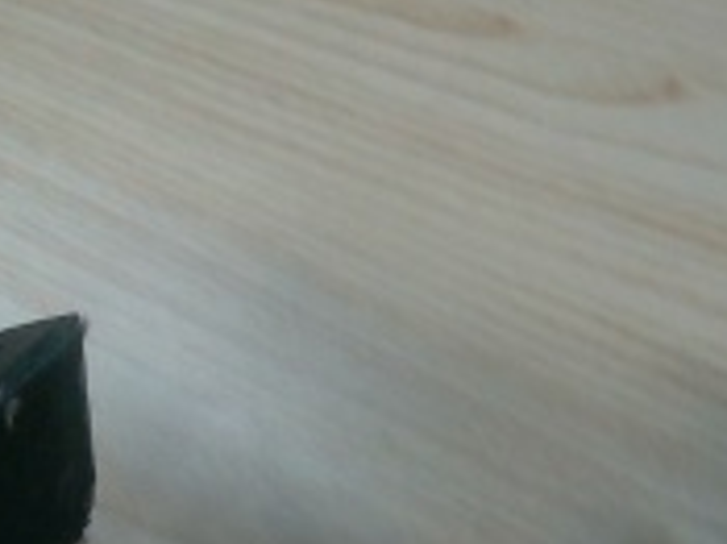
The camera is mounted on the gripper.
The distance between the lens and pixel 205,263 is 0.137 metres.
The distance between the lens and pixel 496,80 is 0.165 metres.
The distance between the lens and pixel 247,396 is 0.124 metres.
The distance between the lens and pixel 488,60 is 0.168 metres.
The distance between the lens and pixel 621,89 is 0.166 metres.
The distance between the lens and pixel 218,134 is 0.153 metres.
